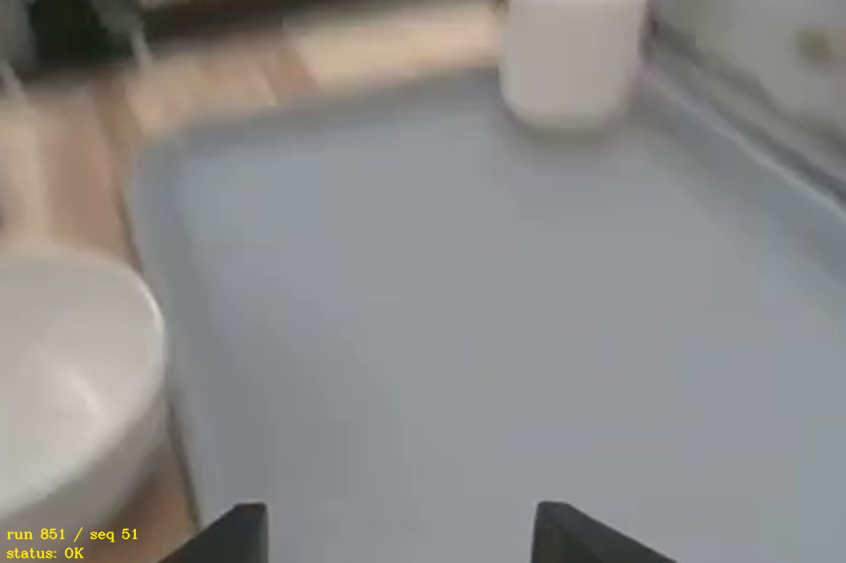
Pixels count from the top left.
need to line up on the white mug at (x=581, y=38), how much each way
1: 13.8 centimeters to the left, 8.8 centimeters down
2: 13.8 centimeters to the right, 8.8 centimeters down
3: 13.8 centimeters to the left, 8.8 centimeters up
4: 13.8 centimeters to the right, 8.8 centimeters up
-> 4: 13.8 centimeters to the right, 8.8 centimeters up
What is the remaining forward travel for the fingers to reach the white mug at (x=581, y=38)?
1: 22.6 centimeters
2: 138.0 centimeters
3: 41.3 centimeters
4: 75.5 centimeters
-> 3: 41.3 centimeters
